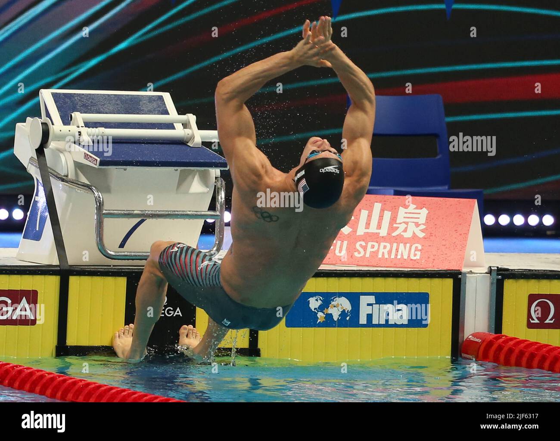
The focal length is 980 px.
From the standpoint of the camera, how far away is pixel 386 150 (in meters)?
8.89

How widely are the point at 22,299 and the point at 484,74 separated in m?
5.34

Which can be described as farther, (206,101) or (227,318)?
(206,101)

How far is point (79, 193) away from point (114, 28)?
3.57 meters

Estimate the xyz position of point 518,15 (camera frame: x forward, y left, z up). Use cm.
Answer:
(909, -222, 191)

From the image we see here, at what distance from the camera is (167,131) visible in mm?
5496

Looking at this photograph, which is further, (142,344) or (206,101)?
(206,101)

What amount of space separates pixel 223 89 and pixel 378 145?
4951mm

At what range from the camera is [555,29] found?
29.9 feet

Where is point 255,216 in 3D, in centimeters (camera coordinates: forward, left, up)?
(423, 11, 2)

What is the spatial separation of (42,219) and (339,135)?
12.8ft

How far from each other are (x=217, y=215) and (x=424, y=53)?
14.0 feet

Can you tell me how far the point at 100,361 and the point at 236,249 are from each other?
1.24m

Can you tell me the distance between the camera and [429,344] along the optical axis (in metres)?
5.66

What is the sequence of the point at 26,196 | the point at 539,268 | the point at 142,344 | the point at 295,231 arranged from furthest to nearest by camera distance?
1. the point at 26,196
2. the point at 539,268
3. the point at 142,344
4. the point at 295,231

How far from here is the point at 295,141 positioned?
888 centimetres

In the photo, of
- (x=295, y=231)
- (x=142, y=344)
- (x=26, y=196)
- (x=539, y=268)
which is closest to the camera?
(x=295, y=231)

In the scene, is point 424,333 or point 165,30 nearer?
point 424,333

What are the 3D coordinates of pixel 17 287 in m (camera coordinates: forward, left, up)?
(5.24, 1.41, -0.36)

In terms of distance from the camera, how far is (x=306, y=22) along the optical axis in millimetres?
3934

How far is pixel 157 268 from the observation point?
4801 mm

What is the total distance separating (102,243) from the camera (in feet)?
16.8
